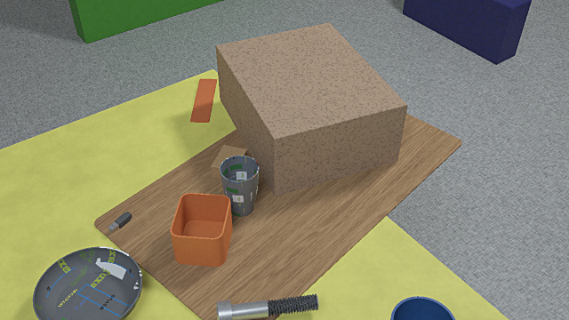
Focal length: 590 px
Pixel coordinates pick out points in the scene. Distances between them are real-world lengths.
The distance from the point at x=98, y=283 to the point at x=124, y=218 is 101 millimetres.
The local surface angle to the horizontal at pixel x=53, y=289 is 42 degrees.
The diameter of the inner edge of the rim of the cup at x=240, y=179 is 49 millimetres.
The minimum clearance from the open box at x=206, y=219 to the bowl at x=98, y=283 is 48 millimetres.
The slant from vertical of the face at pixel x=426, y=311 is 2 degrees.
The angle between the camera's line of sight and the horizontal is 42 degrees.
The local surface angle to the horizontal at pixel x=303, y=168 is 90 degrees.
